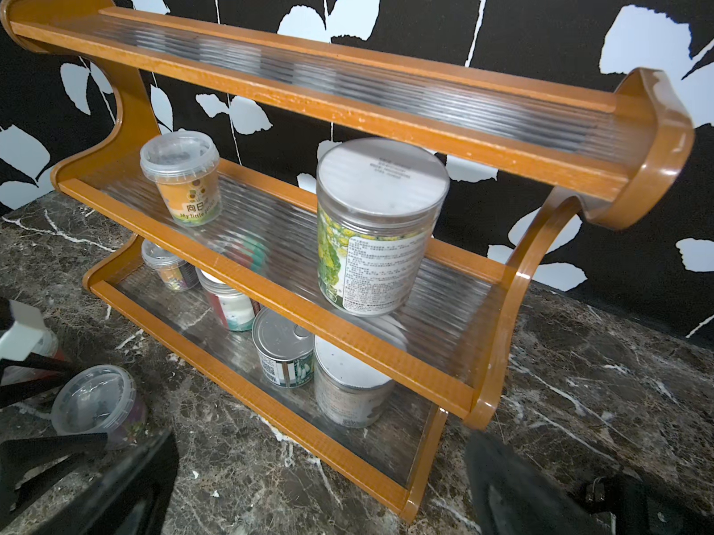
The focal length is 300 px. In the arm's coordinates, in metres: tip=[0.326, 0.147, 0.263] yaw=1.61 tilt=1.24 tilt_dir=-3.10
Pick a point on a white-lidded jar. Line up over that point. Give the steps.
White-lidded jar: pixel (382, 186)
Going straight down, the gripper lands: below the picture
Gap right in the picture ≈ 0.037 m
Gap up in the picture ≈ 0.135 m
Picture right, in the arm's axes = (cos(yaw), sin(yaw)) = (cos(1.61), sin(1.61)) = (-0.039, 0.999)
Picture up, in the arm's axes = (-sin(yaw), cos(yaw)) = (-0.999, -0.039)
Move = gap right × picture right + gap up × picture up = 0.037 × (-0.039, 0.999) + 0.135 × (-0.999, -0.039) = (-0.136, 0.032) m
New position = tip + move = (0.326, 0.147) + (-0.136, 0.032) = (0.190, 0.179) m
Distance to move = √((-0.136)² + 0.032²) = 0.140 m
Lined up to begin with (within 0.02 m)? 0.140 ≥ 0.02, so no
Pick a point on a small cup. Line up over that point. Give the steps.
Small cup: pixel (176, 272)
Going straight down, the gripper lands: below the picture
Gap right in the picture ≈ -0.190 m
Gap up in the picture ≈ 0.252 m
Picture right, in the arm's axes = (cos(yaw), sin(yaw)) = (cos(1.61), sin(1.61)) = (-0.039, 0.999)
Picture up, in the arm's axes = (-sin(yaw), cos(yaw)) = (-0.999, -0.039)
Move = gap right × picture right + gap up × picture up = -0.190 × (-0.039, 0.999) + 0.252 × (-0.999, -0.039) = (-0.244, -0.200) m
New position = tip + move = (0.326, 0.147) + (-0.244, -0.200) = (0.082, -0.053) m
Distance to move = √((-0.244)² + (-0.200)²) = 0.315 m
Lined up to begin with (within 0.02 m)? 0.315 ≥ 0.02, so no
